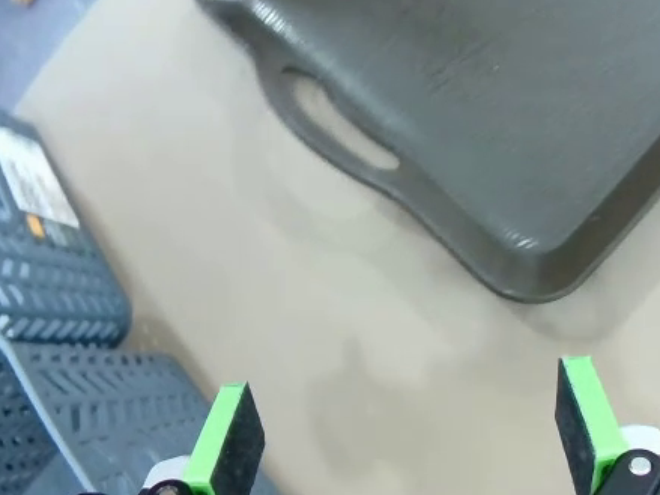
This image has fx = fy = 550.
Straight-line distance, the point at <15, 149> to the point at <612, 494>?
A: 52.4 inches
B: 14.6 inches
C: 99.5 inches
D: 27.7 inches
B
Taking the point at <526, 130> as the reference, how far behind it is the point at <15, 149> in depth?
A: 2.6 inches
B: 1.5 inches
A
How much is the distance from the point at <175, 348> to the point at <397, 438>?
A: 2.5 inches
B: 1.7 inches
C: 5.5 inches
D: 3.7 inches
C
What distance separates the point at <397, 438> from the camera?
A: 14.7 inches
B: 10.4 inches
C: 20.7 inches
D: 29.2 inches
B
what is distance of the point at <175, 348> to the camera
A: 12.3 inches
B: 23.4 inches
A
How far is the point at <612, 494> from where the picture was taken?
A: 1.8 inches
B: 3.2 inches
C: 1.0 inches
B
